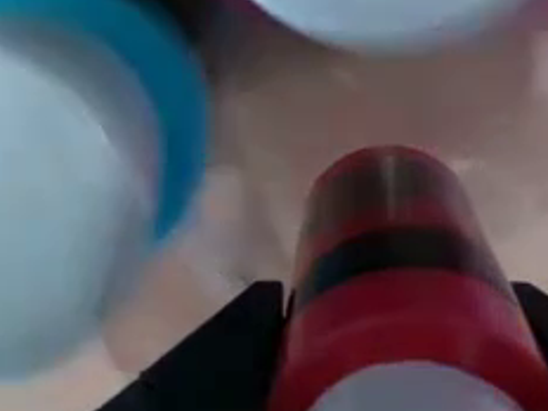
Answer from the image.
Query: Estimate the camera's range to point <159, 405>. Answer in m. Round it.
Result: Approx. 0.07 m.
Query: How far away from the viewer does point <390, 76> sit? Answer in m. Round it.
Result: Approx. 0.16 m.
Query: Is point <537, 50> less than 0.3 m away from where the picture was taken?
Result: Yes.
Query: what depth is point <230, 312> at
Answer in m. Round it.
Result: Approx. 0.09 m.
Query: How far are point <93, 357> and point <537, 50> from each other? Answer in m. Round it.
Result: Approx. 0.12 m.
Query: Guess how far point <93, 357> is from the lens. Answer in m. Round it.
Result: Approx. 0.18 m.
Query: If I'm looking through this camera, how far away is point <530, 322>? Answer in m. Round it.
Result: Approx. 0.09 m.
